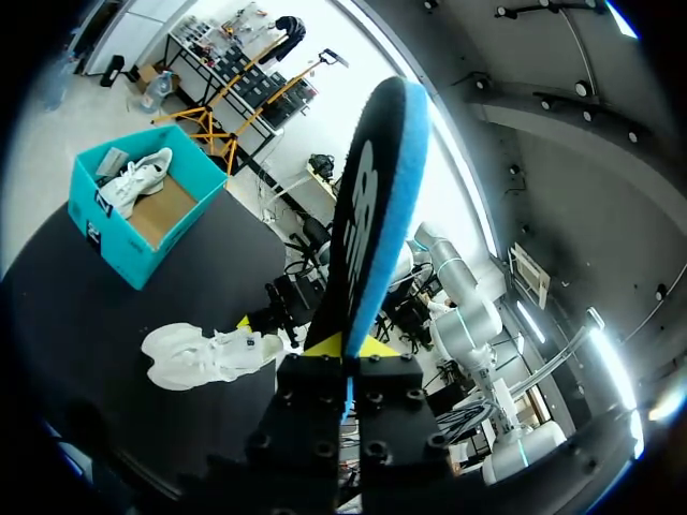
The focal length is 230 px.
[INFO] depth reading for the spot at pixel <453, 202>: 3.749m
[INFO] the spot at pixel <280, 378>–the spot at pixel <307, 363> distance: 0.012m
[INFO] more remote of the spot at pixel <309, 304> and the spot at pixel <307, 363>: The spot at pixel <309, 304>
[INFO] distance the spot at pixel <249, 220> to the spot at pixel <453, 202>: 3.783m
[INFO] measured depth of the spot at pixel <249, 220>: 0.862m
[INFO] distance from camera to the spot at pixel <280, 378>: 0.073m
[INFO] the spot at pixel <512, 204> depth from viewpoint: 3.539m
